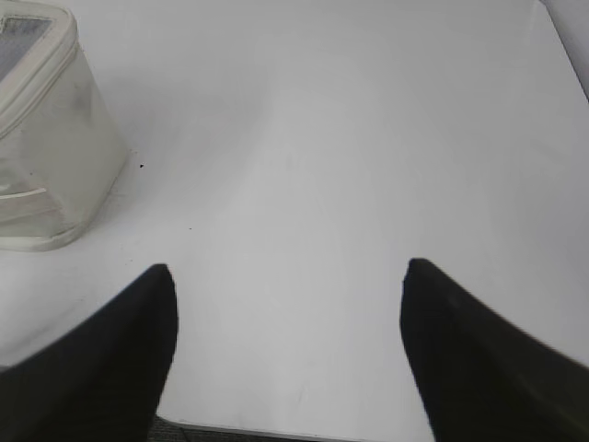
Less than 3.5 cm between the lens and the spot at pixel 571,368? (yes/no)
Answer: No.
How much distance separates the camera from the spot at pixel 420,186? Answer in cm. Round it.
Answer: 41
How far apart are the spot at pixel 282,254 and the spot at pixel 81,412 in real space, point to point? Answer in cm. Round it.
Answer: 30
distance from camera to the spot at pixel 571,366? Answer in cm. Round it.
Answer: 7
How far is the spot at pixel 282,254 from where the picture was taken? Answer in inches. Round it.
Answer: 15
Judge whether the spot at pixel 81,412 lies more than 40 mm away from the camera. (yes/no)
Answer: Yes.
